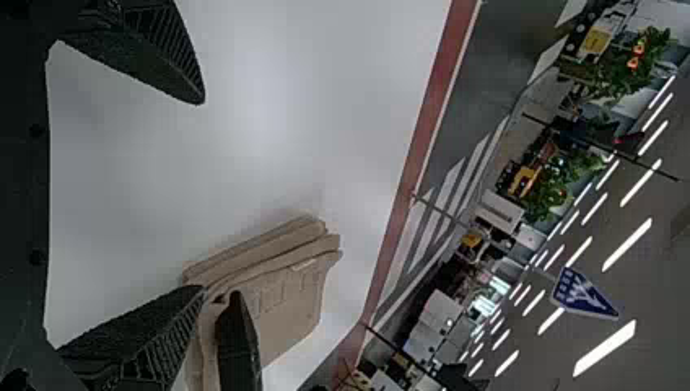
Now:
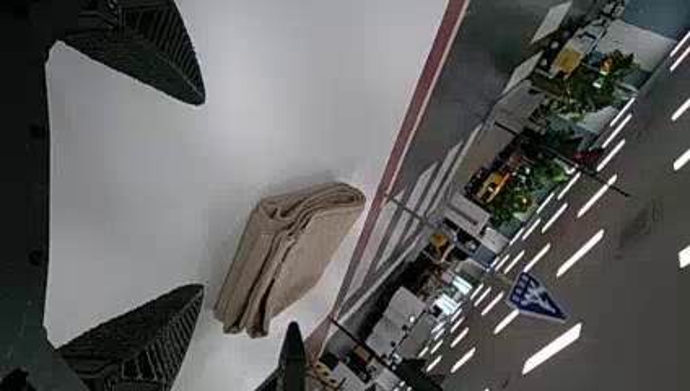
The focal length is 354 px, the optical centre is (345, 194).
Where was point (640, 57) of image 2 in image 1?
[677, 32]
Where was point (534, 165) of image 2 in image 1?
[568, 156]
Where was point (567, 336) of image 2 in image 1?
[620, 334]
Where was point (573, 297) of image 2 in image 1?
[625, 293]
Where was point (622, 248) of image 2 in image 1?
[676, 236]
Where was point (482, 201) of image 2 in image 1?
[515, 196]
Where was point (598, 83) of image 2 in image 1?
[632, 63]
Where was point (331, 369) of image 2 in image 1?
[369, 377]
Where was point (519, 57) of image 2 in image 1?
[543, 44]
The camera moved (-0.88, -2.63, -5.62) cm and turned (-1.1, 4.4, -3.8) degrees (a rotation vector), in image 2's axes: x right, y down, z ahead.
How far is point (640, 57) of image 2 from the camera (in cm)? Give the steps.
In image 1: (677, 32)
Lens distortion: small
Without the rotation = (677, 32) rotated by (1.1, -4.4, 3.8) degrees = (641, 55)
Shift in y = 55 - 57 = -2 px, too small to triangulate
Depth ~ 827.8 cm
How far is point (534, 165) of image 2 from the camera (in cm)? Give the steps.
In image 1: (568, 156)
Lens distortion: small
Without the rotation = (568, 156) rotated by (1.1, -4.4, 3.8) degrees = (534, 164)
Shift in y = 164 - 165 = -1 px, too small to triangulate
Depth ~ 839.3 cm
